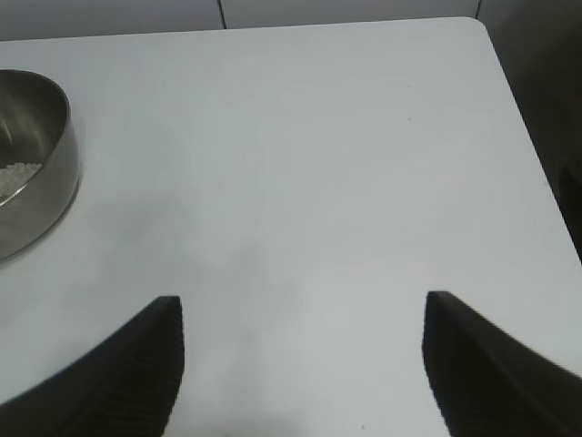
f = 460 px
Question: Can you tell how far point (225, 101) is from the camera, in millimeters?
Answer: About 527 millimeters.

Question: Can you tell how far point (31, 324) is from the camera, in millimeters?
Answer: About 350 millimeters.

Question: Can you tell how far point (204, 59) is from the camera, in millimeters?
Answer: About 583 millimeters.

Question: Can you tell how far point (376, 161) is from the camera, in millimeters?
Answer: About 462 millimeters.

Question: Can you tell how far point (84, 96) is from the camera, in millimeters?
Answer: About 534 millimeters.

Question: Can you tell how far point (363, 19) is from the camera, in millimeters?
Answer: About 639 millimeters.

